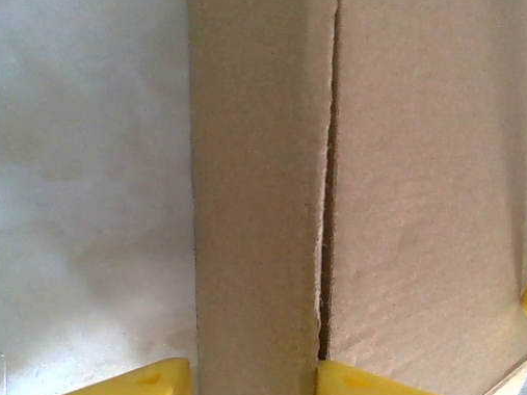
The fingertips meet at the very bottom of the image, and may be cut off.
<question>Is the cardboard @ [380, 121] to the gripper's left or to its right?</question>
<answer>Right!</answer>
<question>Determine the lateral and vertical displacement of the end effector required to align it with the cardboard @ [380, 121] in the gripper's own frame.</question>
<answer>It's 0.03 metres right and 0.05 metres up.</answer>
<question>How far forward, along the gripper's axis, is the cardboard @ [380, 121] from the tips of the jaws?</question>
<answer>Something like 0.04 metres.</answer>
